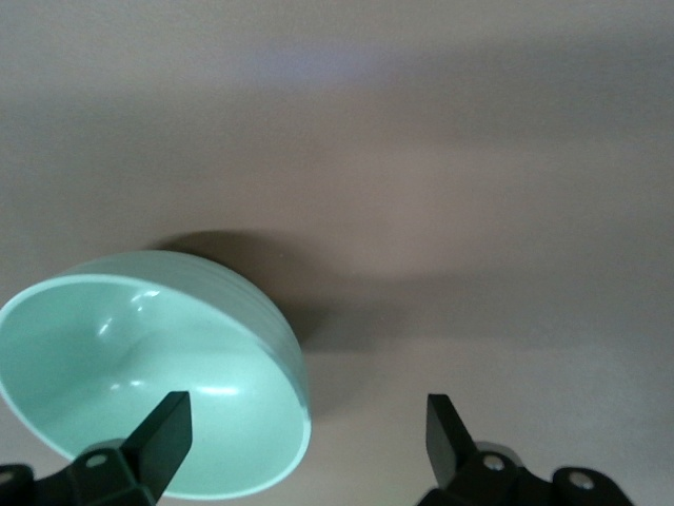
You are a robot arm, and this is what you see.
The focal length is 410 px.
The spot at [353, 236] is how far from the camera (cm)? Tell me briefly.
=> Roughly 18 cm from the viewpoint.
distance from camera to the spot at [261, 320] (cm)? Tell me briefly.
=> Around 16 cm.
In terms of depth, which comes first from the camera: the spot at [534, 349] or the spot at [471, 143]? Tell me briefly.
=> The spot at [471, 143] is in front.
